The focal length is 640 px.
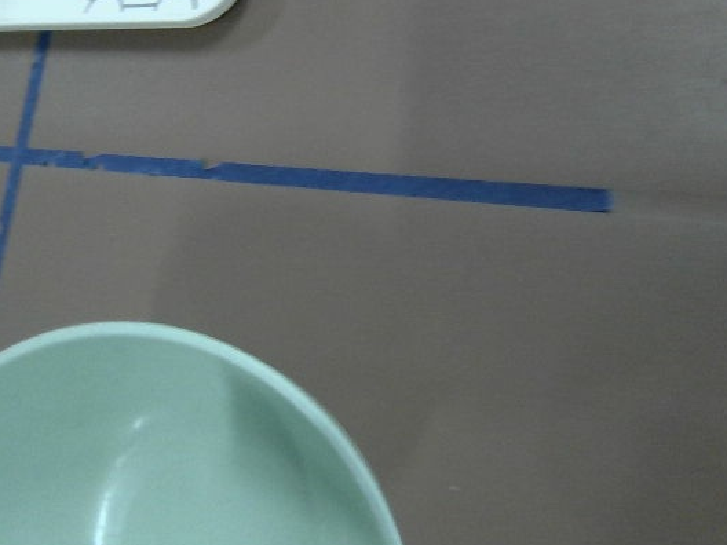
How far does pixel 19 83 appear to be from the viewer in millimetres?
376

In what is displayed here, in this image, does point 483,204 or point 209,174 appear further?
point 209,174

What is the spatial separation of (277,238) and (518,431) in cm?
13.8

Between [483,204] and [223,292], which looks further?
[223,292]

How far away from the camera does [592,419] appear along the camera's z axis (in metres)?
0.247

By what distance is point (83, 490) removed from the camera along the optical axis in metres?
0.192

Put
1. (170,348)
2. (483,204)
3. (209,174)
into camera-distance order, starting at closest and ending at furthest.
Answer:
(170,348), (483,204), (209,174)

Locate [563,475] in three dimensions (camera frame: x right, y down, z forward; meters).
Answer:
(0.077, 0.078, 0.248)

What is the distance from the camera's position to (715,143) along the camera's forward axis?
24.6cm

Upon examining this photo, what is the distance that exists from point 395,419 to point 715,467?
11.9cm

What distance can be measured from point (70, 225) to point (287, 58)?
15.0 cm

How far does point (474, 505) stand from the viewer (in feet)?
0.843

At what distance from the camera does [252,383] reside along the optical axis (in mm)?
187

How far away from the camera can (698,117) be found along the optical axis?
0.817ft

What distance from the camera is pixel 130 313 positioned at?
32.4 cm

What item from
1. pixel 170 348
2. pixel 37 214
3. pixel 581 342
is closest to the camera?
pixel 170 348

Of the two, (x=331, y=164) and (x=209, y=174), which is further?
(x=209, y=174)

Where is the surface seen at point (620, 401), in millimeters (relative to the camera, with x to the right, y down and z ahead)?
(97, 49, 245)

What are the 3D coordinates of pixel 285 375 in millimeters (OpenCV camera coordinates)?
(-36, 47, 292)

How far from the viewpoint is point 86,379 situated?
0.596ft

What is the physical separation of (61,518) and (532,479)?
168 mm

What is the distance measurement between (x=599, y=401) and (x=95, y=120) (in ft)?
0.966

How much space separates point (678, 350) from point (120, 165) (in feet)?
0.926
